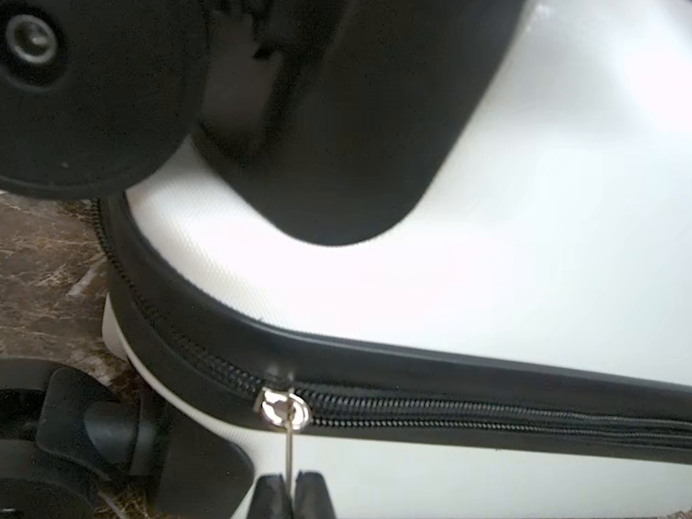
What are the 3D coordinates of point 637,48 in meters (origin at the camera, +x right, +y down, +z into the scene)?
(0.053, -0.037, 0.093)

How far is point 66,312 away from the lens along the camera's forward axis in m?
0.238

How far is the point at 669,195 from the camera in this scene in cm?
11.0

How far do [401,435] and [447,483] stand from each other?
81 millimetres

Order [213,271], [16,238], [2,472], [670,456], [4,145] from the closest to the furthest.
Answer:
[4,145], [213,271], [2,472], [670,456], [16,238]

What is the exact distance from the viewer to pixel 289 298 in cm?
10.3

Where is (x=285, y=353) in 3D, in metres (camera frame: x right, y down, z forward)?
(-0.015, 0.020, 0.108)

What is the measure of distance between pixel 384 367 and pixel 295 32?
76 millimetres

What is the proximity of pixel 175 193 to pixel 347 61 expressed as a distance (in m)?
0.047

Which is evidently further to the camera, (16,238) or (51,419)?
(16,238)

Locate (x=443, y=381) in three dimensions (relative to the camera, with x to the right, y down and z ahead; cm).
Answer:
(2.5, 3.0, 12.9)

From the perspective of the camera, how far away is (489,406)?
0.462ft

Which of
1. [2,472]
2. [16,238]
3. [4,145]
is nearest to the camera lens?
[4,145]

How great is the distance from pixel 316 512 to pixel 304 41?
7.6cm

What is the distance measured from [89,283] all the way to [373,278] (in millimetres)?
217

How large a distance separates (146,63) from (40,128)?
0.021 meters

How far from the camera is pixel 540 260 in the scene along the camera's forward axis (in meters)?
0.113

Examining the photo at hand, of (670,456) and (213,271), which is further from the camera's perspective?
(670,456)

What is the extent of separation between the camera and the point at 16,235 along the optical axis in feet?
0.833

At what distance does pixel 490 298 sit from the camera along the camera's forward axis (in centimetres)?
11.7

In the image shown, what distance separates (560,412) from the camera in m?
0.154

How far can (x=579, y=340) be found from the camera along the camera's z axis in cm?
13.6

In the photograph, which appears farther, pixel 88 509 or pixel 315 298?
pixel 88 509
